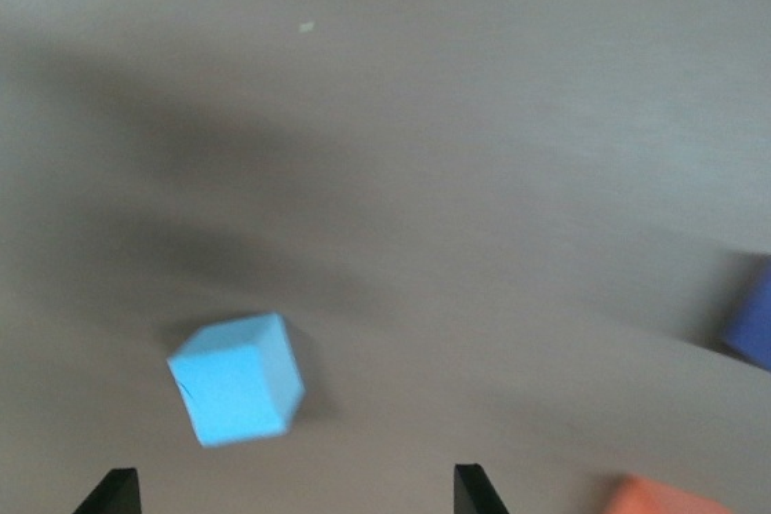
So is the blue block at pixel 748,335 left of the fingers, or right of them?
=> Right
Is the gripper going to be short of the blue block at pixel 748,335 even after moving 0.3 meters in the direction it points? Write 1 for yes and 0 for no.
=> 0
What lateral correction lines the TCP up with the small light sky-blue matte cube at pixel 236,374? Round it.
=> Left by 5 centimeters
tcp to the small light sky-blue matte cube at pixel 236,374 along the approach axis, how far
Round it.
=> ~16 centimeters
